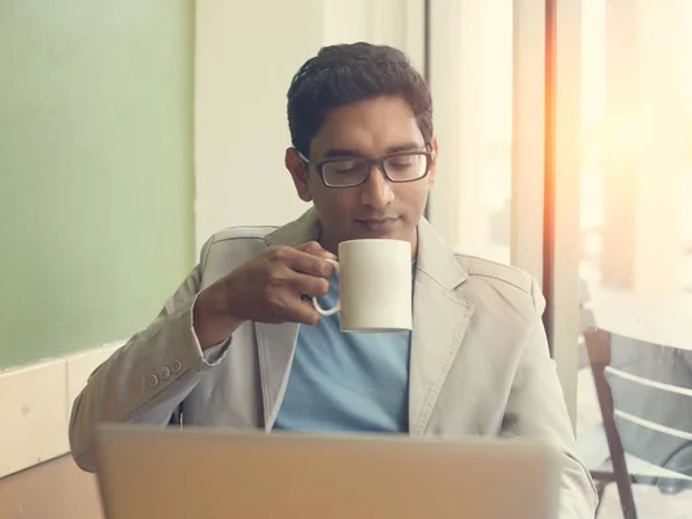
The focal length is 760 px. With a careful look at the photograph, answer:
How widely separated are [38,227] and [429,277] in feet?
1.96

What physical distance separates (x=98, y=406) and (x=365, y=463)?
0.59 meters

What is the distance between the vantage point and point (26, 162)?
3.68 feet

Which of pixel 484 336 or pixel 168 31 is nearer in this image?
pixel 484 336

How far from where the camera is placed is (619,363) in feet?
4.82

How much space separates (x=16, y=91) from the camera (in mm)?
1100

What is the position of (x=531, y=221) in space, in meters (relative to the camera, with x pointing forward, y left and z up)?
(1.53, -0.38, 0.08)

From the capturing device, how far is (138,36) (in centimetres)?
141

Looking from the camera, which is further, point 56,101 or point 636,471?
point 636,471

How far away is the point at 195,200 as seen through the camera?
1.58m

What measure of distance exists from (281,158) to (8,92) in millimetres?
591

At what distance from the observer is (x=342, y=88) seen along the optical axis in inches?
42.3

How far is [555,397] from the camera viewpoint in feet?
3.49

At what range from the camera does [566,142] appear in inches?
58.6

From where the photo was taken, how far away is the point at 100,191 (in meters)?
1.30

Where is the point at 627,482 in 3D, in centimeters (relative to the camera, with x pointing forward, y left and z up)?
(149, -56, -44)

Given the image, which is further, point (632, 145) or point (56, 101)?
point (632, 145)

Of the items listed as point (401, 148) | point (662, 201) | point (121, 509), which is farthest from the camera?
point (662, 201)

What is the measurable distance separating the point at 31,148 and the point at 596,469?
121 centimetres

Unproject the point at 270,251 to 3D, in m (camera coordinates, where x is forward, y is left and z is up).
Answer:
(0.90, 0.09, 0.01)

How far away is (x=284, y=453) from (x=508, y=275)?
2.40ft

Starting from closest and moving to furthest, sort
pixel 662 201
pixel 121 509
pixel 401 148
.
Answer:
pixel 121 509, pixel 401 148, pixel 662 201

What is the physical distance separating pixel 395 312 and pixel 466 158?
2.70 ft
